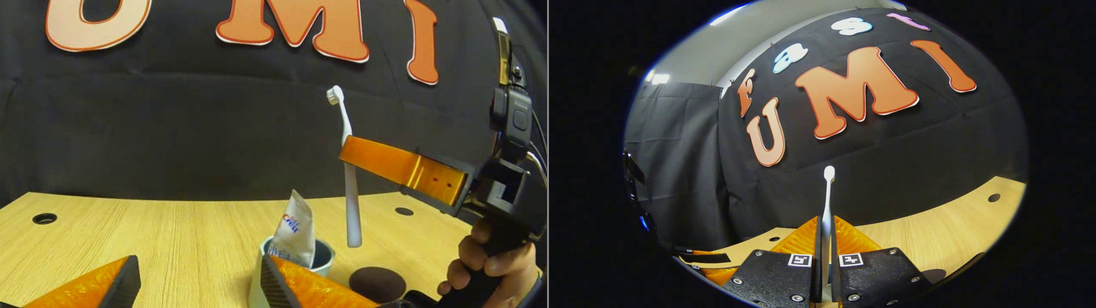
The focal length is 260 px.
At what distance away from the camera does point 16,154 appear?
39.1cm

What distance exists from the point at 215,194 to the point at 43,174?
46.4 cm

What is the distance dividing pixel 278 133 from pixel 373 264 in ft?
1.265

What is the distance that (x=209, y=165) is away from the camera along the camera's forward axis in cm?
57.3

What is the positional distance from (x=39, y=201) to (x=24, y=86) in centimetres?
34.1

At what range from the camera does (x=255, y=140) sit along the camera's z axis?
58.5 cm

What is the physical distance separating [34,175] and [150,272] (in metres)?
0.465

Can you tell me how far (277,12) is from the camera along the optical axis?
500 mm

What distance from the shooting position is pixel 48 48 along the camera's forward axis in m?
0.362

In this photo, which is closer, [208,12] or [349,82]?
[208,12]

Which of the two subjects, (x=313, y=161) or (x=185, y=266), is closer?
(x=185, y=266)

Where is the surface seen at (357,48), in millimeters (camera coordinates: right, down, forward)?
(234, -301, 581)

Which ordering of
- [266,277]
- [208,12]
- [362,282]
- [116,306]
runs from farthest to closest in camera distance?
[208,12] > [362,282] > [266,277] > [116,306]

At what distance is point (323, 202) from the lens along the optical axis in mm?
681

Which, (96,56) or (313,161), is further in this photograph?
(313,161)

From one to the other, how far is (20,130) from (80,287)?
621mm

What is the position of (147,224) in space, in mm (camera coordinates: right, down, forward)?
(-249, 168, 450)

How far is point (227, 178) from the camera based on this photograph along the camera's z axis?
59.6 cm

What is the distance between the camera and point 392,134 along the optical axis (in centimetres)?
68.4

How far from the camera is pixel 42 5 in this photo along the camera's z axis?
0.314 m

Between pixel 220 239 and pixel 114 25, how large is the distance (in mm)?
562

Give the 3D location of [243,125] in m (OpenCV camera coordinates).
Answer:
(-0.065, -0.073, 0.565)

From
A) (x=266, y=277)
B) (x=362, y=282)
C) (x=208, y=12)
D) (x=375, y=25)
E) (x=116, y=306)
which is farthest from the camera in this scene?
(x=375, y=25)
